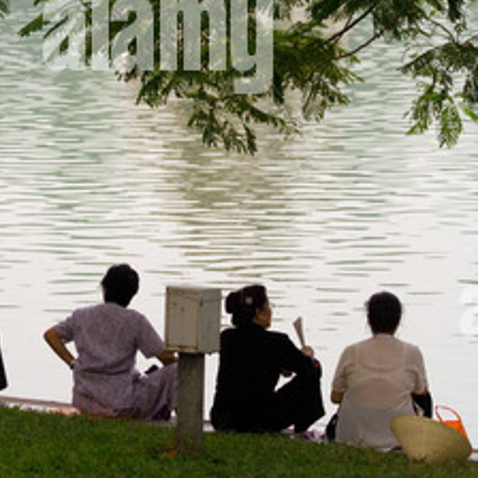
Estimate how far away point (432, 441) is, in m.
10.972
